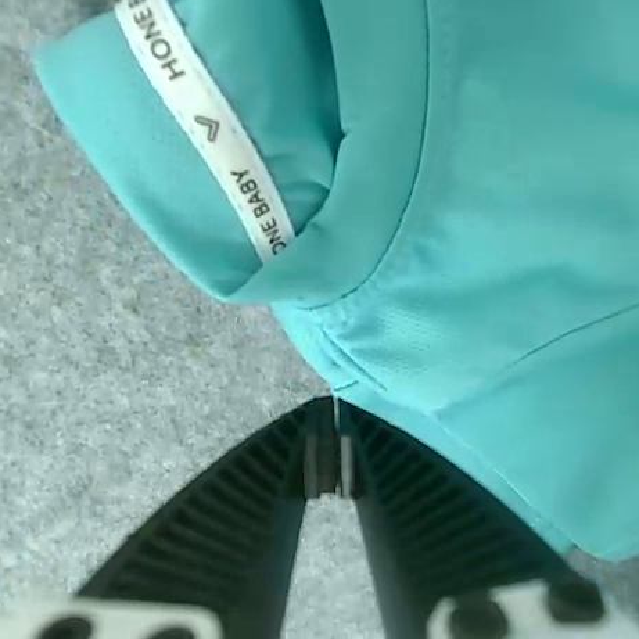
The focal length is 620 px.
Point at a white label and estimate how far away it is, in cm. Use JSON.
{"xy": [160, 43], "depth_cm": 12.7}
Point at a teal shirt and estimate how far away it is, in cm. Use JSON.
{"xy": [545, 178], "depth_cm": 13.9}
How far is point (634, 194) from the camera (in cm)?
14.2
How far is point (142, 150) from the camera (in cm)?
13.5
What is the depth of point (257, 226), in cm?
13.7
